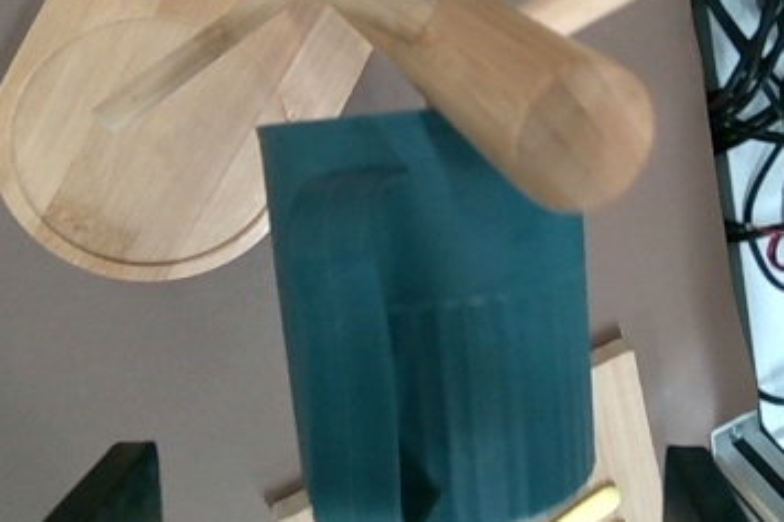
Sideways adjustment for the spot at pixel (503, 64)? Answer: right 0.016 m
Which way is the spot at pixel (432, 329) from the fingertips, left or right, and how far? Answer: right 0.004 m
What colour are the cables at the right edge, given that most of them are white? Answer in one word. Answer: Black
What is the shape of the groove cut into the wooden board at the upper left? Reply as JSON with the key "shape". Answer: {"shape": "circular"}
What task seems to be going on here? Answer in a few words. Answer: Handling wooden kitchen items on a table
gripper pushed 0.021 m where it points... still short of the spot at pixel (432, 329)? True or false? Answer: false
